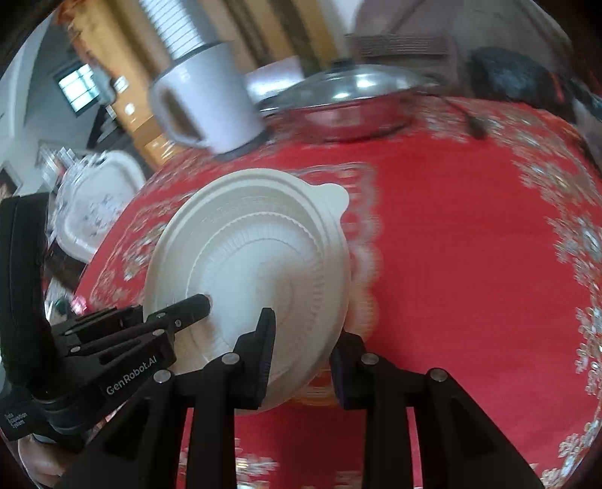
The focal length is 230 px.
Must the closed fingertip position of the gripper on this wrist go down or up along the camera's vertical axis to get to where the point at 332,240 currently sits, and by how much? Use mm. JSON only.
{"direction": "up", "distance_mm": 43}

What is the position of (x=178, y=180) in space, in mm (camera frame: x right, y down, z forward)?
(-293, -183, 494)

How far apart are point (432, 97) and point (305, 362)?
0.540 metres

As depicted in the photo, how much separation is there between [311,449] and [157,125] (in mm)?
1366

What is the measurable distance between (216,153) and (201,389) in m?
0.466

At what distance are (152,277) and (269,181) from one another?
118 millimetres

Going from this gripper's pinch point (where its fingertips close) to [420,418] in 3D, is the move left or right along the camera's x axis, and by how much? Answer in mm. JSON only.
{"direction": "right", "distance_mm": 42}

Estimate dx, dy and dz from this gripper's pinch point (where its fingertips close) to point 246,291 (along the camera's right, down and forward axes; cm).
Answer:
(-3.9, -1.0, 3.6)

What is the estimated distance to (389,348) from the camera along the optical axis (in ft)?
0.481

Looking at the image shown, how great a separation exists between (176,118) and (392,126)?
399 millimetres

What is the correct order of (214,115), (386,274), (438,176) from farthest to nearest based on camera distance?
(214,115), (438,176), (386,274)

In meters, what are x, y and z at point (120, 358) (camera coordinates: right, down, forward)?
(-0.081, 0.047, 0.075)

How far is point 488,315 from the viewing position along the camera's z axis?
12.7 cm

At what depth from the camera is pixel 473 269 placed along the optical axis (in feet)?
0.497

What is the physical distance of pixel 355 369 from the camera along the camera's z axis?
7.7 centimetres

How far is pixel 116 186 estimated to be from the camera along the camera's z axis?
2.319 feet

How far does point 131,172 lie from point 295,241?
953 mm

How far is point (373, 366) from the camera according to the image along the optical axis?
0.074 meters

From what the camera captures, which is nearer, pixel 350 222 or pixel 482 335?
pixel 482 335

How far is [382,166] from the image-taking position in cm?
26.2

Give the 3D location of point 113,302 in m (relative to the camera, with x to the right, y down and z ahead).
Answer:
(-0.322, 0.083, 0.304)

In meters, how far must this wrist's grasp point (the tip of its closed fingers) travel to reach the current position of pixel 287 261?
0.042

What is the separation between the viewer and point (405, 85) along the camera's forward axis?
264 millimetres

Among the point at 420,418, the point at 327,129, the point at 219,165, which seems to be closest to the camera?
the point at 420,418

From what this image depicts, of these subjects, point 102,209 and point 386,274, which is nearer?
point 386,274

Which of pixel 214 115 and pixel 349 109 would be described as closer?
pixel 349 109

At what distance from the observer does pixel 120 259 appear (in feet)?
1.257
